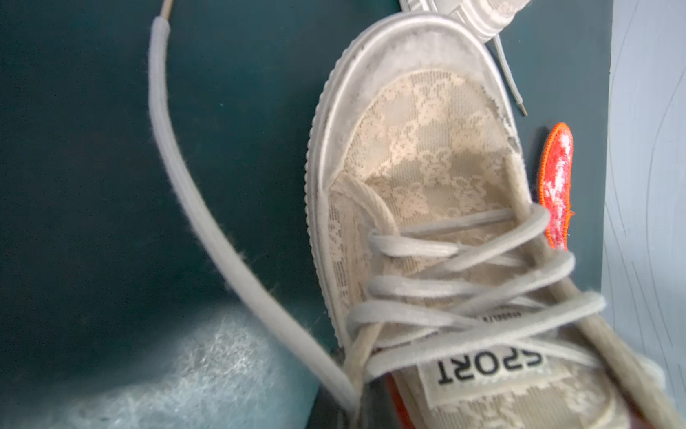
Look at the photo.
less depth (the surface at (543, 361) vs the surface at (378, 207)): The surface at (543, 361)
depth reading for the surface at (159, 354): 11.3 centimeters
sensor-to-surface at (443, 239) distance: 11.3 centimeters
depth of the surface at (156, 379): 11.3 centimeters
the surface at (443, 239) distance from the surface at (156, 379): 12.8 centimeters
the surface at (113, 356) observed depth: 10.5 centimeters
